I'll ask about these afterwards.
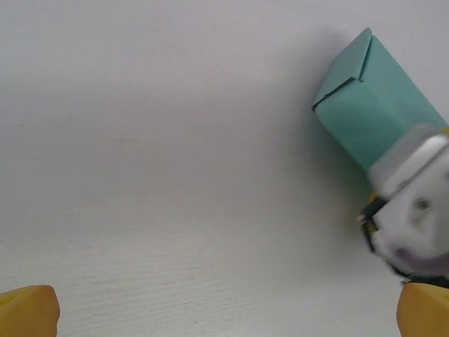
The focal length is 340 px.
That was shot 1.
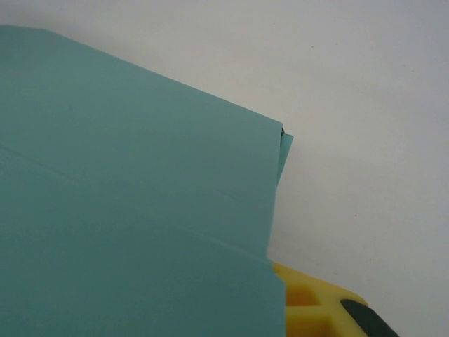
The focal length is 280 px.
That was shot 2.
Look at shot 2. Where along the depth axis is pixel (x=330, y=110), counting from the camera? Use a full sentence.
Pixel (x=330, y=110) sits 21.0 cm from the camera.
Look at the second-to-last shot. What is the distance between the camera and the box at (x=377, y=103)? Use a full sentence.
The range from the camera to the box at (x=377, y=103) is 24.7 cm.
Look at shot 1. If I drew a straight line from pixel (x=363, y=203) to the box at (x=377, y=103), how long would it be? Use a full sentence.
As the crow flies, pixel (x=363, y=203) to the box at (x=377, y=103) is 10.5 cm.
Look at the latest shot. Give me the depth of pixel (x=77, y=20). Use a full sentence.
In camera coordinates, pixel (x=77, y=20) has a depth of 22.0 cm.
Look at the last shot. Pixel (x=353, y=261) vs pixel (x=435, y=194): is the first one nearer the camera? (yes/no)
yes
